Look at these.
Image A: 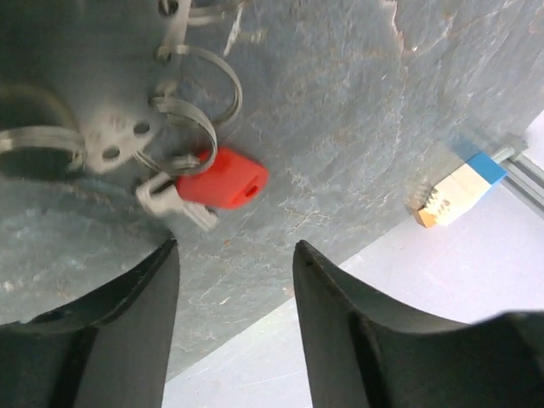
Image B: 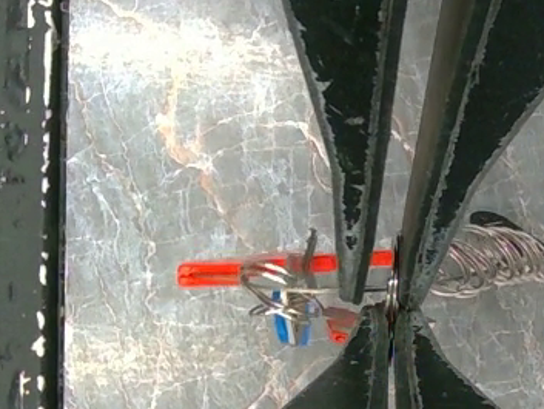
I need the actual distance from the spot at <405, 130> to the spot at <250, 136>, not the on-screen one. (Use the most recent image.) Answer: approx. 7.5 cm
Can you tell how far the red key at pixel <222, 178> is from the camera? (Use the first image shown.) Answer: approx. 11.9 cm
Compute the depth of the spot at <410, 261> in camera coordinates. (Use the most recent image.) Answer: approx. 12.4 cm
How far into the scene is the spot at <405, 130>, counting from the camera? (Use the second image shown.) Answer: approx. 32.5 cm
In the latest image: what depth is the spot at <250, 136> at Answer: approx. 32.8 cm
